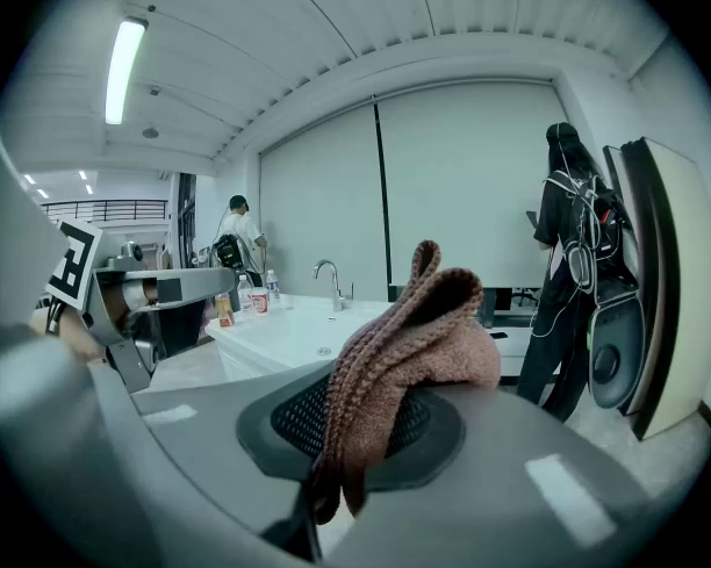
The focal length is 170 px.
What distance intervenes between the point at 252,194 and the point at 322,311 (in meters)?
2.114

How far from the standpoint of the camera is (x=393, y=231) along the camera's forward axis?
1413 mm

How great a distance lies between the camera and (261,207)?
2049 mm

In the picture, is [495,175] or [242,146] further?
[242,146]

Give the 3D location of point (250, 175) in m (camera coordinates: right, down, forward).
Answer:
(-1.425, -1.429, 1.912)

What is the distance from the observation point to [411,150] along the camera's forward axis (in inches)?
46.49

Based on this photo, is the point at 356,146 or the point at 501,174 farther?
the point at 356,146

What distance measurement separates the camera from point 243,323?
74.5 cm

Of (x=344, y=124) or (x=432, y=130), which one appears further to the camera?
(x=344, y=124)

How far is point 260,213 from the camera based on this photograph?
2074 millimetres

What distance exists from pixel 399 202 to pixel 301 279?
1291 mm

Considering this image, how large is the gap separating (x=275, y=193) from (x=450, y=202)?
193.2 cm

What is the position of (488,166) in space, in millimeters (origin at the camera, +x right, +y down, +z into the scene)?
(1004, -875, 960)

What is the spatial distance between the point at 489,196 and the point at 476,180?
157mm

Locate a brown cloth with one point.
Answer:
[422, 330]

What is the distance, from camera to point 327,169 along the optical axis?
1.544 metres

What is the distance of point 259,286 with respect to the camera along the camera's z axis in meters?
1.640

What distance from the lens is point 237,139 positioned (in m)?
1.755
